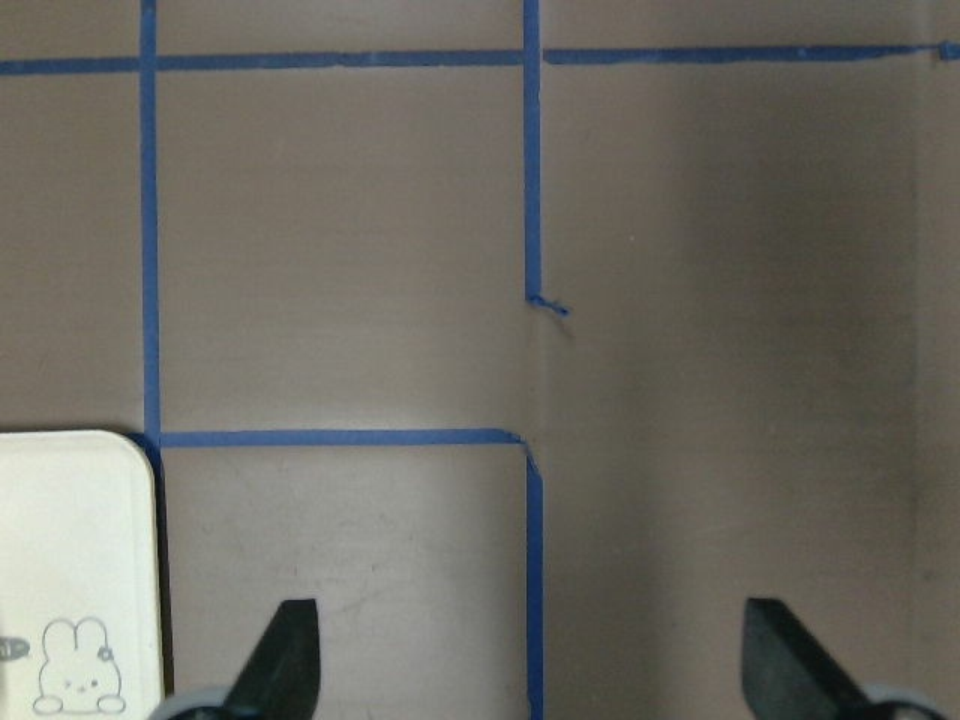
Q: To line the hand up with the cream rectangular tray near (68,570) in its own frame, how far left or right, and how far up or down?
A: Left by 27.8 cm, down by 10.5 cm
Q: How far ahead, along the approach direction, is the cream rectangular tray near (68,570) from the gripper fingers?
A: 26.7 cm
